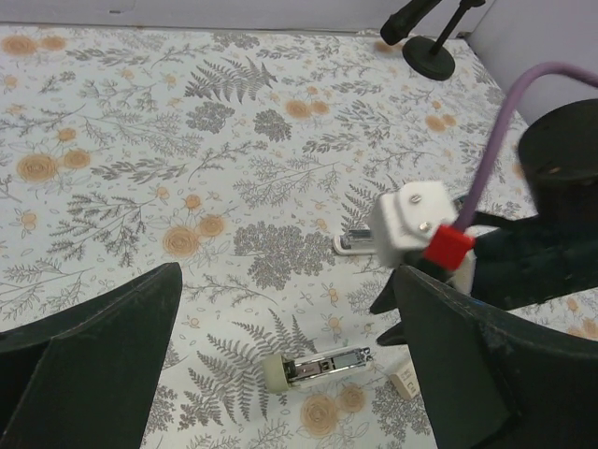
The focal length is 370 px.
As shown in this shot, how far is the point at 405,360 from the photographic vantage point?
423 millimetres

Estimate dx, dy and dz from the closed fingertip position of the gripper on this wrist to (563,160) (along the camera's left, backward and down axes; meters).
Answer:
(-0.137, -0.031, -0.052)

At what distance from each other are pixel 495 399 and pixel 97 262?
39.1cm

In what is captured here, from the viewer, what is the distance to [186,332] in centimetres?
37.4

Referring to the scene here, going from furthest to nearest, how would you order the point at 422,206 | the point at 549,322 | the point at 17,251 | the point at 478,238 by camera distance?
the point at 549,322 → the point at 17,251 → the point at 478,238 → the point at 422,206

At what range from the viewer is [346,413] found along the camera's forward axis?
0.38 m

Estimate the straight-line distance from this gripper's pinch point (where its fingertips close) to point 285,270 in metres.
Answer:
0.29

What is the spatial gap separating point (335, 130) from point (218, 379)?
396 millimetres

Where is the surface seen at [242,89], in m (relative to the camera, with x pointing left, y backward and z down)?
(0.075, -0.561, -0.212)

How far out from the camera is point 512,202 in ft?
2.02

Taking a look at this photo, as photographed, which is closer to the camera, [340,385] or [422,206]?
[422,206]

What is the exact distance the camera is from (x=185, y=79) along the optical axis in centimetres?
53.7

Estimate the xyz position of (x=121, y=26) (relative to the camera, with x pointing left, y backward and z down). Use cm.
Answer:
(26.5, -56.5, -31.3)

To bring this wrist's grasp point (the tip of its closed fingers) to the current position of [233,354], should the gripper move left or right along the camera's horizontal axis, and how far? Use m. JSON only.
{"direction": "left", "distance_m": 0.059}

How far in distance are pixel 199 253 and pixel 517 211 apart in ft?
1.71

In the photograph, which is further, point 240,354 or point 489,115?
point 489,115

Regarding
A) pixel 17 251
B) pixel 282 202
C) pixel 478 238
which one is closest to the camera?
pixel 478 238

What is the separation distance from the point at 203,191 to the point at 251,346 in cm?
19.7

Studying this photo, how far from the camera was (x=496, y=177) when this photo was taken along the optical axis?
637 millimetres

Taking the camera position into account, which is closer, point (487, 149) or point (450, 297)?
point (450, 297)

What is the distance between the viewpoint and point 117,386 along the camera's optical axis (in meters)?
0.10

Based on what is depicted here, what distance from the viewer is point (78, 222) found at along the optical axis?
39.5cm

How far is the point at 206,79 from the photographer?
1.803 ft

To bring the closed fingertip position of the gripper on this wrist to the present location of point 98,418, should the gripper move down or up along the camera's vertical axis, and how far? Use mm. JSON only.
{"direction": "down", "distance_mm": 27}

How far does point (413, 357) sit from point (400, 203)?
10.3cm

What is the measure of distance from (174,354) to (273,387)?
0.445 ft

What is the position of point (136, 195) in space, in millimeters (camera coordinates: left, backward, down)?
(182, -429, -37)
